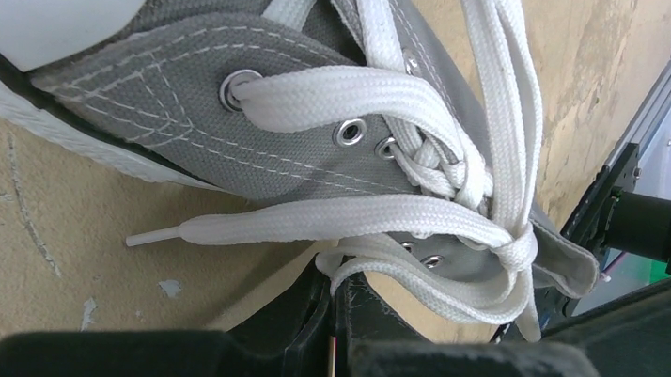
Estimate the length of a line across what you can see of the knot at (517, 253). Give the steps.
Real span ≈ 1.1 cm
Opposite edges: (503, 265), (535, 239)
Span in pixels = √((535 − 503)² + (265 − 239)²) = 41 px
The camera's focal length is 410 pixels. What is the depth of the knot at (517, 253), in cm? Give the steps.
Depth = focal length × real span ÷ span in pixels = 410 × 1.1 ÷ 41 = 11.0 cm
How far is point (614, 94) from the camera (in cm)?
39.7
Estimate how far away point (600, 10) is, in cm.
32.0
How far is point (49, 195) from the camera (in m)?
0.096
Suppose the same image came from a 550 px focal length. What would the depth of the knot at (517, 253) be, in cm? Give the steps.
Depth = focal length × real span ÷ span in pixels = 550 × 1.1 ÷ 41 = 14.8 cm
